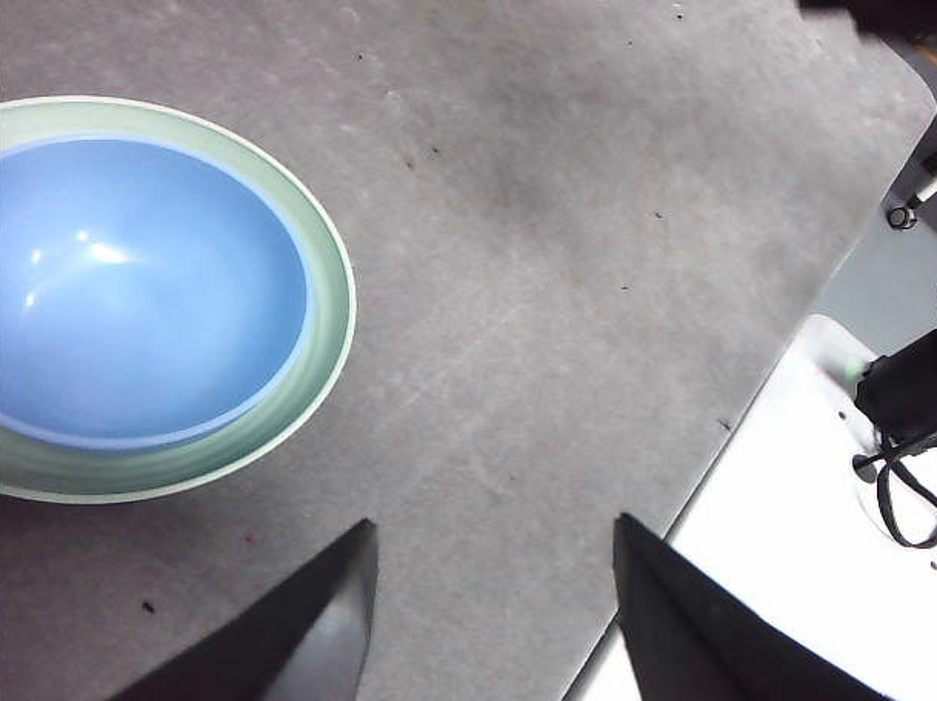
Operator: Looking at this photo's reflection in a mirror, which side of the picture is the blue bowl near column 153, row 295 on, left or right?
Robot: right
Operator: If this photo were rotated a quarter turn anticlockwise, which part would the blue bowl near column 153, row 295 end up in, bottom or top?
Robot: bottom
